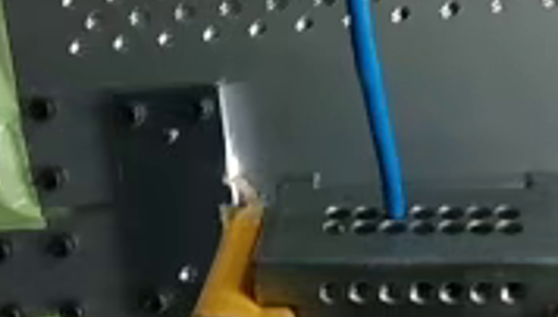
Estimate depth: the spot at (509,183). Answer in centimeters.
36.4cm.
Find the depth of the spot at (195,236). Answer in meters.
0.406m.
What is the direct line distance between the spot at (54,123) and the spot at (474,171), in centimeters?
18.1cm.
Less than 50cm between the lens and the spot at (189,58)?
Yep.
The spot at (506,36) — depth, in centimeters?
35.5cm.
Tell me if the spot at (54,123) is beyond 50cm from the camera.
Nope.
